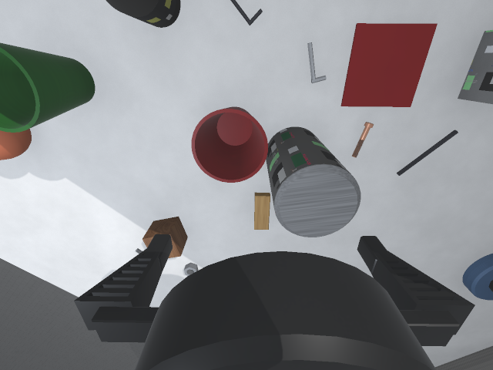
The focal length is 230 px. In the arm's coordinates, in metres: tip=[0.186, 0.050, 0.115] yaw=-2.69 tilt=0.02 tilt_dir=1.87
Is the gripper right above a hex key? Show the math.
Hex key: pixel (312, 65)
Going straight down, the gripper lands at: (256, 145)
Error right in the image ≈ 0.055 m
Error up in the image ≈ 0.086 m
Image right, in the arm's axes = (cos(yaw), sin(yaw)) = (cos(-2.69), sin(-2.69)) = (-0.900, -0.436)
Image up, in the arm's axes = (-sin(yaw), cos(yaw)) = (0.436, -0.900)
Move = error right * image right + error up * image up = 0.055 * (-0.900, -0.436) + 0.086 * (0.436, -0.900) = (-0.012, -0.101) m
New position = tip + move = (0.186, 0.050) + (-0.012, -0.101) = (0.174, -0.051) m
Length of the move = sqrt((-0.012)^2 + (-0.101)^2) = 0.102 m
Lined up (within 0.02 m)? 0.102 >= 0.02, so no
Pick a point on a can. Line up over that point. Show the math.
Can: pixel (310, 184)
Going straight down, the gripper lands at: (256, 145)
Error right in the image ≈ 0.035 m
Error up in the image ≈ 0.010 m (as if seen from straight overhead; perspective puts the point's pixel below the landing spot)
Image right, in the arm's axes = (cos(yaw), sin(yaw)) = (cos(-2.69), sin(-2.69)) = (-0.900, -0.436)
Image up, in the arm's axes = (-sin(yaw), cos(yaw)) = (0.436, -0.900)
Move = error right * image right + error up * image up = 0.035 * (-0.900, -0.436) + 0.010 * (0.436, -0.900) = (-0.027, -0.024) m
New position = tip + move = (0.186, 0.050) + (-0.027, -0.024) = (0.159, 0.026) m
Length of the move = sqrt((-0.027)^2 + (-0.024)^2) = 0.036 m
Lined up already (within 0.02 m)? 0.036 >= 0.02, so no
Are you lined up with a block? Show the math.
Block: pixel (262, 210)
Going straight down, the gripper lands at: (256, 145)
Error right in the image ≈ 0.010 m
Error up in the image ≈ -0.087 m
Image right, in the arm's axes = (cos(yaw), sin(yaw)) = (cos(-2.69), sin(-2.69)) = (-0.900, -0.436)
Image up, in the arm's axes = (-sin(yaw), cos(yaw)) = (0.436, -0.900)
Move = error right * image right + error up * image up = 0.010 * (-0.900, -0.436) + (-0.087) * (0.436, -0.900) = (-0.047, 0.074) m
New position = tip + move = (0.186, 0.050) + (-0.047, 0.074) = (0.139, 0.124) m
Length of the move = sqrt((-0.047)^2 + 0.074^2) = 0.088 m
Lined up (within 0.02 m)? 0.088 >= 0.02, so no
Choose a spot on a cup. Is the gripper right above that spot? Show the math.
Cup: pixel (229, 145)
Going straight down, the gripper lands at: (256, 145)
Error right in the image ≈ -0.032 m
Error up in the image ≈ 0.001 m
Image right, in the arm's axes = (cos(yaw), sin(yaw)) = (cos(-2.69), sin(-2.69)) = (-0.900, -0.436)
Image up, in the arm's axes = (-sin(yaw), cos(yaw)) = (0.436, -0.900)
Move = error right * image right + error up * image up = -0.032 * (-0.900, -0.436) + 0.001 * (0.436, -0.900) = (0.029, 0.013) m
New position = tip + move = (0.186, 0.050) + (0.029, 0.013) = (0.215, 0.063) m
Length of the move = sqrt(0.029^2 + 0.013^2) = 0.032 m
Lined up (within 0.02 m)? 0.032 >= 0.02, so no
